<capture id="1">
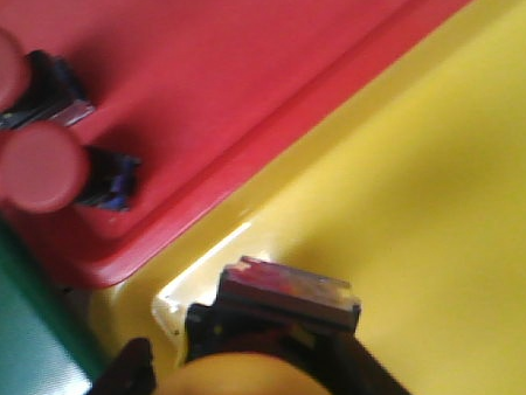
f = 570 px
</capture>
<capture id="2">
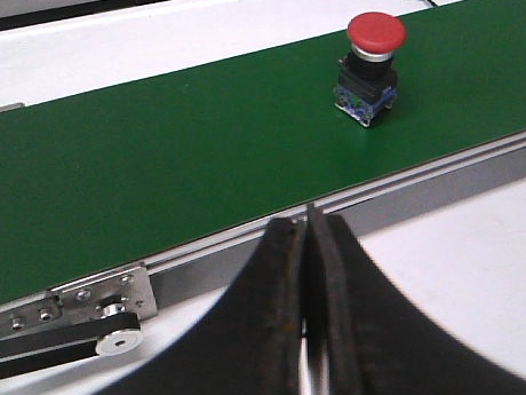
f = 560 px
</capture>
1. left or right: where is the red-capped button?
Right.
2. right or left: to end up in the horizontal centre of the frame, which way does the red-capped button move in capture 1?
Right.
